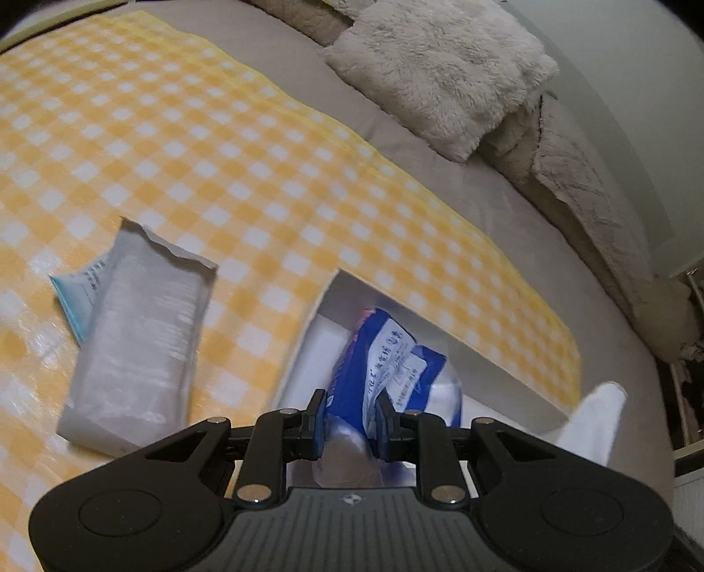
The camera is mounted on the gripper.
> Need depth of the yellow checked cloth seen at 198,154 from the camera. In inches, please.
9.8
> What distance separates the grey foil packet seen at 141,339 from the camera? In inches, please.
5.5
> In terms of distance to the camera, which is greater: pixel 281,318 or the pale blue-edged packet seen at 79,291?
pixel 281,318
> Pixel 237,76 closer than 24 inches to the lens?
yes
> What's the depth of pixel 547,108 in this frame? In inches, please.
26.5
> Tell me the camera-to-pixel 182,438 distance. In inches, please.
3.2
